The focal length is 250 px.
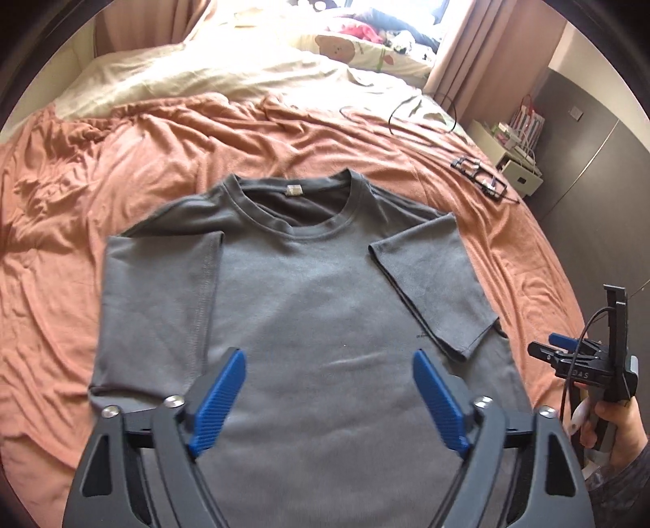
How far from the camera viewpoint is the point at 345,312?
0.294 metres

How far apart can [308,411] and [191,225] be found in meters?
0.266

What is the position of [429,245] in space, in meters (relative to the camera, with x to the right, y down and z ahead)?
(0.165, -0.060, 0.382)

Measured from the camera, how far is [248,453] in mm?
189

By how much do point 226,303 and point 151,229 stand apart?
16.2 centimetres

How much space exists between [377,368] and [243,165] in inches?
13.77

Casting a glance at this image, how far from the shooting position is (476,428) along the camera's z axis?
0.065 m

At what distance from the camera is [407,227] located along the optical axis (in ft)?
1.261

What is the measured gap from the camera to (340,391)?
0.798ft

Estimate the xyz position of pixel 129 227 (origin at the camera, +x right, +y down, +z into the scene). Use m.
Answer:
(-0.297, -0.083, 0.287)

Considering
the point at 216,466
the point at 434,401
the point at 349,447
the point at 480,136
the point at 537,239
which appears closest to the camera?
the point at 434,401

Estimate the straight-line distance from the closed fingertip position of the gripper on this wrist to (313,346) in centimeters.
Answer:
13.8

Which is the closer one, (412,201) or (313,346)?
(313,346)

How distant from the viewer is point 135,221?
29.1cm

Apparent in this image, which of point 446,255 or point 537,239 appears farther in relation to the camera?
point 537,239

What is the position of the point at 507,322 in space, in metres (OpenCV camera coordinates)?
(0.296, 0.066, 0.334)

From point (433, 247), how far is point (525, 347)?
0.241 m

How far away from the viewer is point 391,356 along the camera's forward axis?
10.81 inches

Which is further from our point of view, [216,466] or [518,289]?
[518,289]

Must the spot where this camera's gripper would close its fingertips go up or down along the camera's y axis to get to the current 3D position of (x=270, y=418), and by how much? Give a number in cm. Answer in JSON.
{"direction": "down", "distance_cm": 9.7}

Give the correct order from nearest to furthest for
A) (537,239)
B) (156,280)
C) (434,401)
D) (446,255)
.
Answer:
(434,401)
(156,280)
(446,255)
(537,239)

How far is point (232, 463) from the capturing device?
0.589ft

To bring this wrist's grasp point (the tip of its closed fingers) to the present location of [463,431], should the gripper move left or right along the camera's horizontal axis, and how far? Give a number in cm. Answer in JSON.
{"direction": "right", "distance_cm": 4.7}

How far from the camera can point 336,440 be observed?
0.214 metres

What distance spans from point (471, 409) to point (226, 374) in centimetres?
9.4

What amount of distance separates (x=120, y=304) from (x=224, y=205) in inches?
7.51

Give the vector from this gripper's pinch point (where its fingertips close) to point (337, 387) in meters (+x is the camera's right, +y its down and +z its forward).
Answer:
(0.011, 0.074, 0.114)
